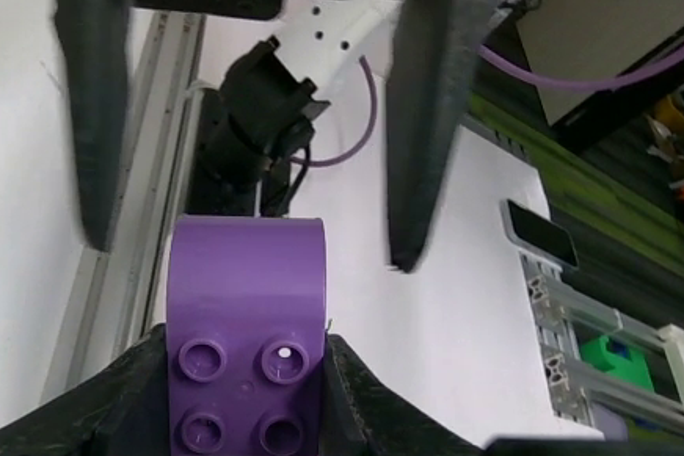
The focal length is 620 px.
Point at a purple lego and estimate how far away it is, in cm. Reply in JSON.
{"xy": [248, 276], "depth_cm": 12.5}
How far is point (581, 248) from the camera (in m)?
2.869
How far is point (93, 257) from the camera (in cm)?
50.7
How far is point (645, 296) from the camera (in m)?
2.998
